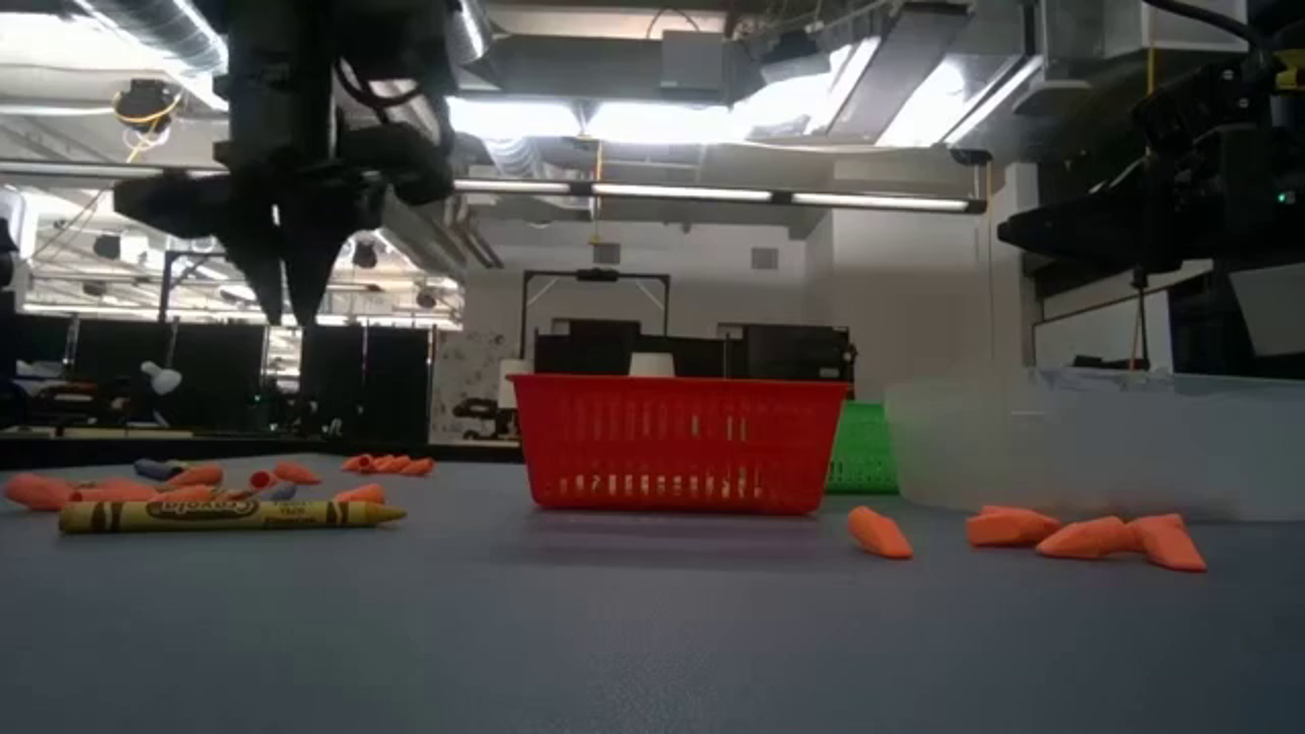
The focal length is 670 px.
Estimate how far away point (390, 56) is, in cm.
40.7
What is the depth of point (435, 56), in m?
0.412
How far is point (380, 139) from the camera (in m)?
0.362
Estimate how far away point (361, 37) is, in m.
0.398
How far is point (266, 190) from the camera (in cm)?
39.6
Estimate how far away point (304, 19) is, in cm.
40.0
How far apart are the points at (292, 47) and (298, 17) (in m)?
0.022
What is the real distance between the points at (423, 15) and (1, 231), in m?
0.294
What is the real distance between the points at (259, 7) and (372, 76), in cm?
6.6
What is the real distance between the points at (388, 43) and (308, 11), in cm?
5.3
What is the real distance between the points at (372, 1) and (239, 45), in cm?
8.0
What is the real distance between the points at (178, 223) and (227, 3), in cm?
13.8
